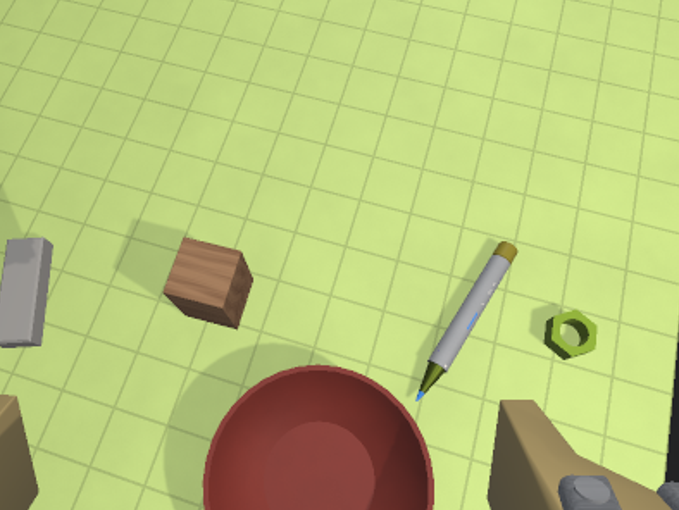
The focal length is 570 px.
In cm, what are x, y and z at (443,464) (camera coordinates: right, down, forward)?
(6.0, 12.2, 33.5)

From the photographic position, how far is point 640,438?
1.121 feet

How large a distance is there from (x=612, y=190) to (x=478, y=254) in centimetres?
10.6

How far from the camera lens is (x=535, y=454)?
91mm

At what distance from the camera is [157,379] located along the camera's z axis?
348mm

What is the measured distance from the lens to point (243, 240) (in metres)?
0.381

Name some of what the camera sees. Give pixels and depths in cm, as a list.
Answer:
- nut (579,326): 35.7 cm
- bowl (317,481): 32.6 cm
- marker (467,316): 35.2 cm
- block (209,283): 31.3 cm

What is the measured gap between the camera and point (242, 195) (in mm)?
392

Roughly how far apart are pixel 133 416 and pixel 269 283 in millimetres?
117

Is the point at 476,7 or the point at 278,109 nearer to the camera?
the point at 278,109

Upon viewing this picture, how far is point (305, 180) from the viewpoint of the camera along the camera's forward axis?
1.302 feet

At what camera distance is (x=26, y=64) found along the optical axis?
16.88 inches

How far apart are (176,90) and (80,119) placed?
75 mm

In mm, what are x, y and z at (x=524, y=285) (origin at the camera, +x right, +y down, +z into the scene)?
(119, 19, 373)

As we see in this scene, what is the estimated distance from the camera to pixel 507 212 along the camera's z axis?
390mm

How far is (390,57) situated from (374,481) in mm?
301
